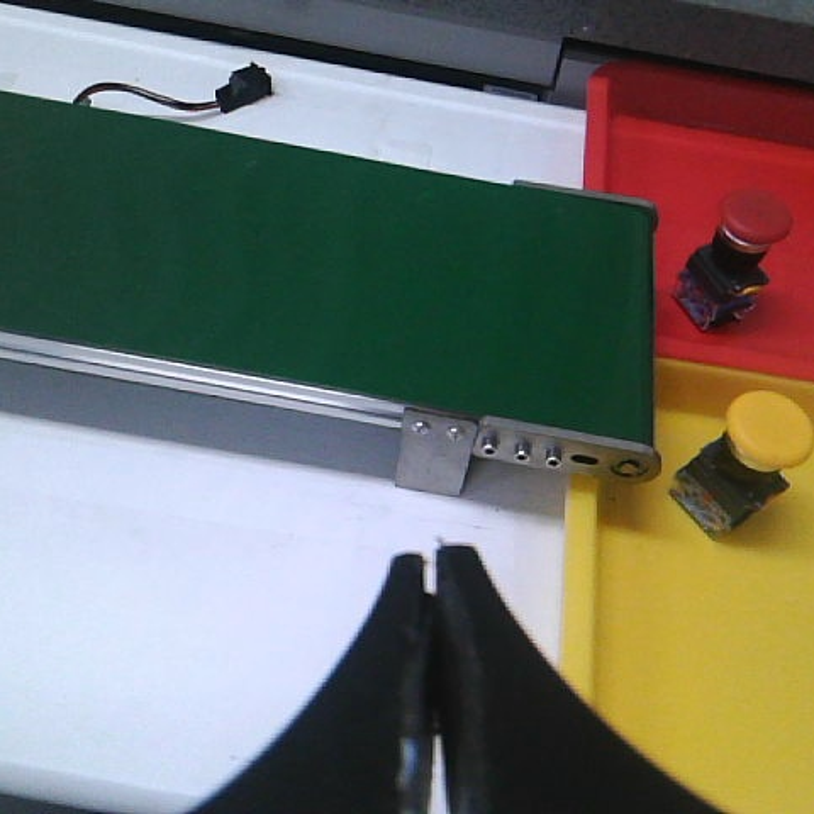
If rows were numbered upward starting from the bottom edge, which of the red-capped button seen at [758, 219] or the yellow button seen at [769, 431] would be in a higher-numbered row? The red-capped button.
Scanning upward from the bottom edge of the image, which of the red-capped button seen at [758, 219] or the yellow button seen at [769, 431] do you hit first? The yellow button.
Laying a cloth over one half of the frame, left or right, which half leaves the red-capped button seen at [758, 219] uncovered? Left.
